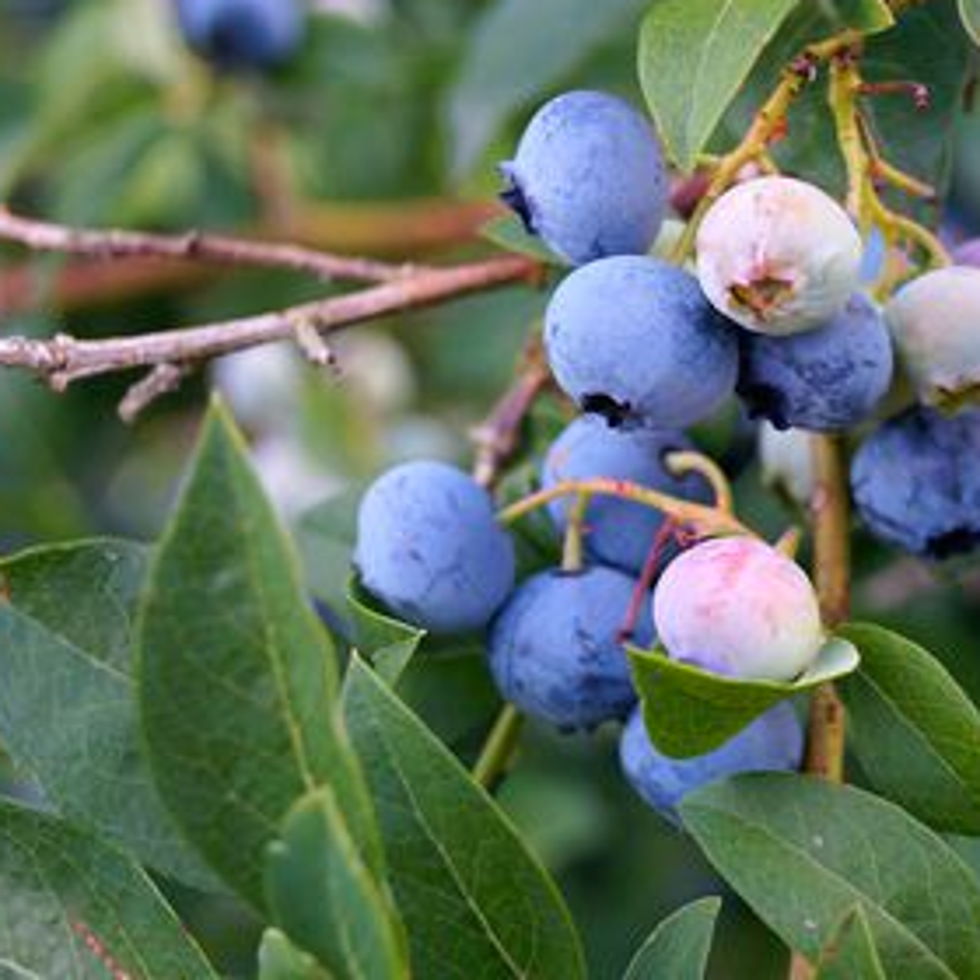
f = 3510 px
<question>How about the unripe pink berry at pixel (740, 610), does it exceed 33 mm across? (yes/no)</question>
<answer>no</answer>
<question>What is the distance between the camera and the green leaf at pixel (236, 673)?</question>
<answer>0.250 m</answer>
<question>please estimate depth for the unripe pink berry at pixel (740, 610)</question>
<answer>0.265 m</answer>
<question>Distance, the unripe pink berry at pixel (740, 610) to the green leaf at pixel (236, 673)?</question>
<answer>0.039 m</answer>
